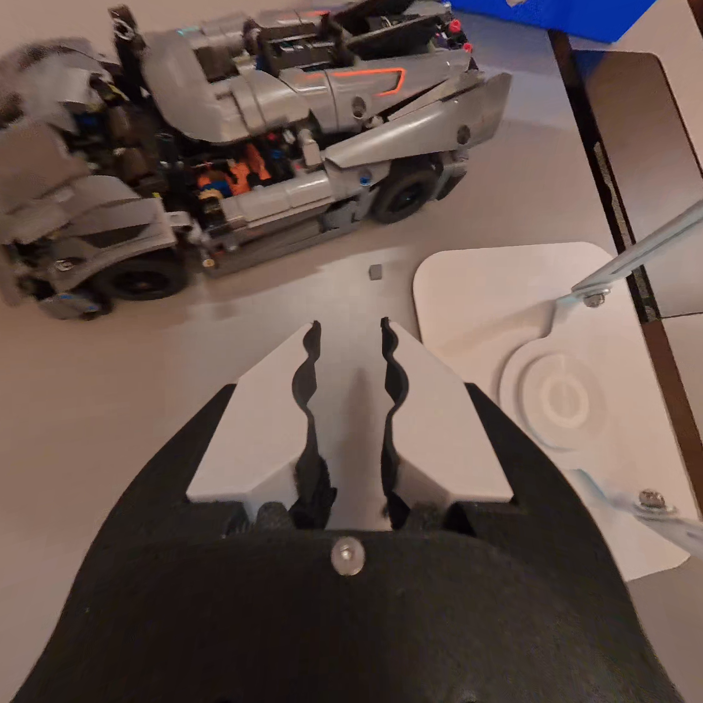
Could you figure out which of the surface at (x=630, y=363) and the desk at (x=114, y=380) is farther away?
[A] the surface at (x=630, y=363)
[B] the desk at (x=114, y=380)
A
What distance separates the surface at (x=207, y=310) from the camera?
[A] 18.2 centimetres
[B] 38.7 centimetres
A
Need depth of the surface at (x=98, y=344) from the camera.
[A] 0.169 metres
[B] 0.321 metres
A
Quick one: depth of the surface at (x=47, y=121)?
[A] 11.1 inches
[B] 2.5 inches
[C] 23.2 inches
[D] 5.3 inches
D
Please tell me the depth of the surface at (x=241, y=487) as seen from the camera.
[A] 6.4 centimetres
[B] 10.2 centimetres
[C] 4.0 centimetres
A
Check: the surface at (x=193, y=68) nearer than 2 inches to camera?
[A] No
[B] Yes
A
